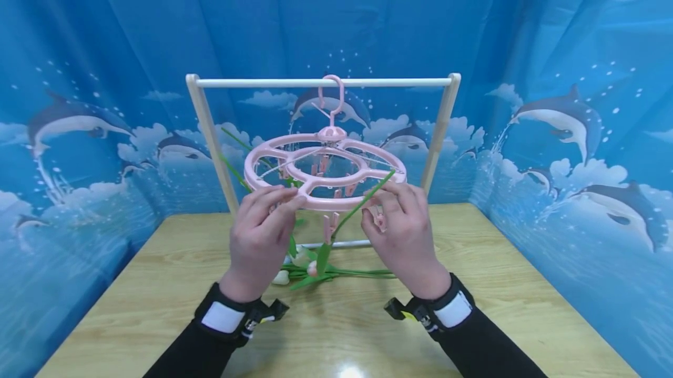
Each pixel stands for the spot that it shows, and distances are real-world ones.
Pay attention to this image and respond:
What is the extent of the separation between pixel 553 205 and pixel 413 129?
360 mm

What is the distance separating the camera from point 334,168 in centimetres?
69.5

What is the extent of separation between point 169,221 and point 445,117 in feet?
2.61

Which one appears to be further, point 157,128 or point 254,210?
point 157,128

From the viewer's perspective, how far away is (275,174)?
0.57 m

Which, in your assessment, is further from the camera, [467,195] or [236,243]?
[467,195]

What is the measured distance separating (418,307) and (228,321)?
25.1 centimetres

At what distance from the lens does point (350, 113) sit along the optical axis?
23.55 inches

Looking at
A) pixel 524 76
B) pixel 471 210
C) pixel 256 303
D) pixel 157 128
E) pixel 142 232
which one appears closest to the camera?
pixel 256 303

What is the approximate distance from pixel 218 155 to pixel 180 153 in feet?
0.80

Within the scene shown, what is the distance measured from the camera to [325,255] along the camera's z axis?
43.5cm

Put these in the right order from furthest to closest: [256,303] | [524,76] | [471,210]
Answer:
[471,210] > [524,76] > [256,303]

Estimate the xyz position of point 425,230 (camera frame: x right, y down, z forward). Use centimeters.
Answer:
(11.3, 5.9, 32.1)

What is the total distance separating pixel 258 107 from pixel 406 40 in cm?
35.6

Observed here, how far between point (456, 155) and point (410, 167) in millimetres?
133

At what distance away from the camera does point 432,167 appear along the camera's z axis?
20.30 inches

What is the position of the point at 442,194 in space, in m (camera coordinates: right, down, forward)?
(0.347, 0.019, 0.831)

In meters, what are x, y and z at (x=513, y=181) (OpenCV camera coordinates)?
(0.462, -0.024, 0.655)

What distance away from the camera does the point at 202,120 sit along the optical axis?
1.378 feet

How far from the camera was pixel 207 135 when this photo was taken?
0.43m

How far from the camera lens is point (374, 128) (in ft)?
2.07

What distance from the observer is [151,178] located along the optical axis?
68.0 centimetres
